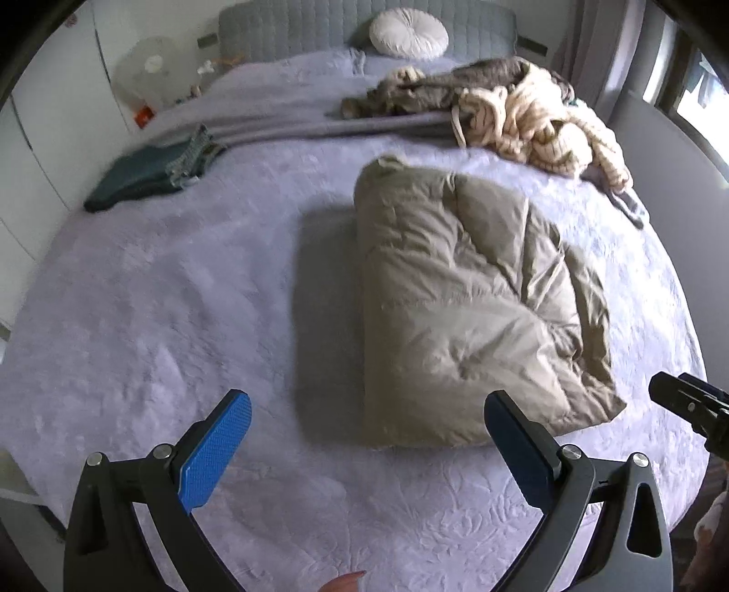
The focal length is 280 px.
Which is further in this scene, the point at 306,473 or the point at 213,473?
the point at 306,473

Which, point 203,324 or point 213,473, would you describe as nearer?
point 213,473

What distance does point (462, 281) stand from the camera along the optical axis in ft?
0.77

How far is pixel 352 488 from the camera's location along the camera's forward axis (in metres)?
0.23

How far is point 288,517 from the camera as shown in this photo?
216mm

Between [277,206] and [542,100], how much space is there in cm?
64.3

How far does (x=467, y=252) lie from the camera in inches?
9.87

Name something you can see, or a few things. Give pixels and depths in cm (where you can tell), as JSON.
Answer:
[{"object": "grey headboard", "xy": [291, 27]}, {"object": "lavender bedspread", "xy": [151, 318], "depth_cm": 31.8}, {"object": "beige puffy jacket", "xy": [474, 310], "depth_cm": 22.5}, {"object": "folded dark garment", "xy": [151, 175], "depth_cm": 44.4}, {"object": "round white cushion", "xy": [407, 33]}]

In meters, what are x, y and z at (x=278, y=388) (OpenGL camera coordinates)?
(-0.096, -0.089, -0.293)

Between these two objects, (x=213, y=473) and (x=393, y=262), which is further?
(x=393, y=262)

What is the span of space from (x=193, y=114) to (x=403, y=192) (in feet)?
3.05

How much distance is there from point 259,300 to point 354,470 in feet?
0.76

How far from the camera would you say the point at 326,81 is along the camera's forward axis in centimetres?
73.2

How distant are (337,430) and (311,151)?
20.85 inches

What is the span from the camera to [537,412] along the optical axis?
174mm

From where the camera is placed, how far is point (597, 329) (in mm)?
229

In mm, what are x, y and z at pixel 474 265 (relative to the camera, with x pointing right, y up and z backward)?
(103, 41, -244)

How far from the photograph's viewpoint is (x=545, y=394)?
0.585ft
